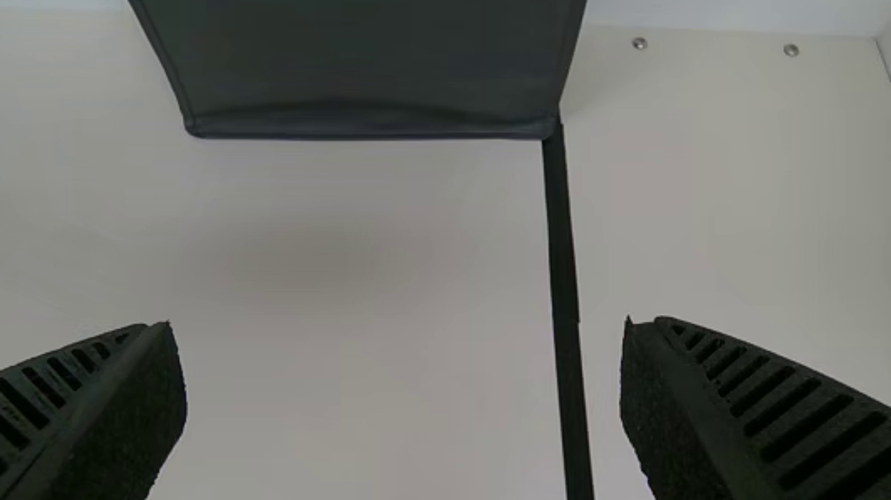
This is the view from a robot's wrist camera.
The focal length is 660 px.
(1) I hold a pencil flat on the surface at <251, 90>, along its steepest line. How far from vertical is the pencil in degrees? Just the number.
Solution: 1
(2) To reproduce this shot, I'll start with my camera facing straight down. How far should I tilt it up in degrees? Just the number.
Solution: 29
